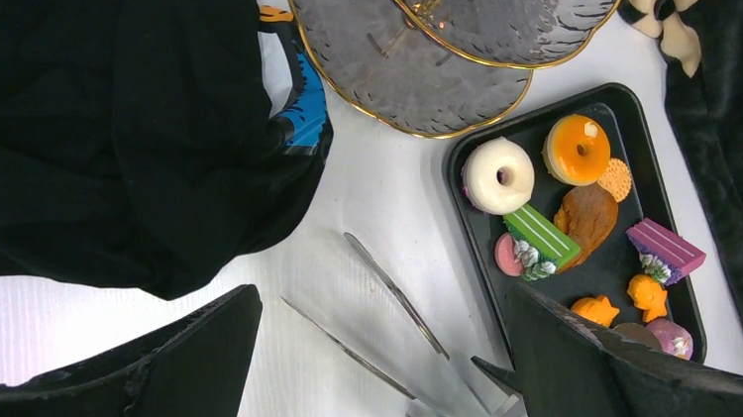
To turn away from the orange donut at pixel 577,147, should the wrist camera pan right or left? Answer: left
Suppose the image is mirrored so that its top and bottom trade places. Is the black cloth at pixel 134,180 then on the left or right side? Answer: left
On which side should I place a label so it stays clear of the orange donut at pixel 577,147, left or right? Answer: left
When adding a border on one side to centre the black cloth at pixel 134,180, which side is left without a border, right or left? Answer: right
